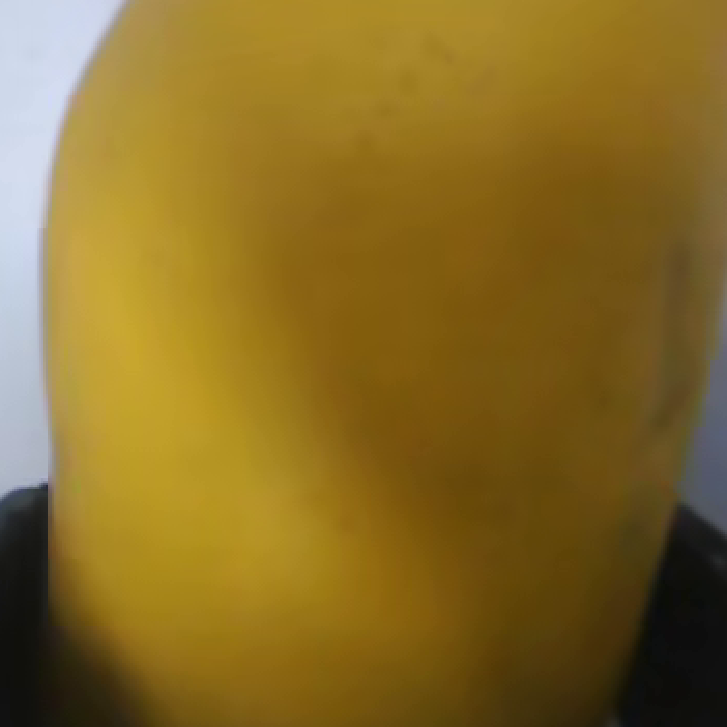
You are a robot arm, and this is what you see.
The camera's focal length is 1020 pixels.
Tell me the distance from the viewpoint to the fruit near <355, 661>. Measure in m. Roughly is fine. ~0.07 m
